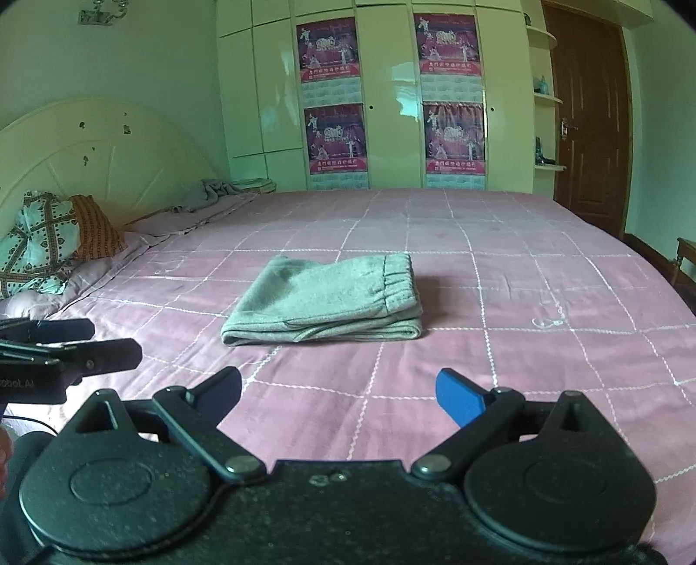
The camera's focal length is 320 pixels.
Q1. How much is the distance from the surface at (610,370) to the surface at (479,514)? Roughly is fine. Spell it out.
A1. four hundred sixteen millimetres

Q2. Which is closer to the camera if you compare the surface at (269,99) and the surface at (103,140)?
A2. the surface at (103,140)

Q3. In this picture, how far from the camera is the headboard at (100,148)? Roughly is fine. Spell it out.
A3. one thousand forty millimetres

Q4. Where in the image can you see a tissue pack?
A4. not in this picture

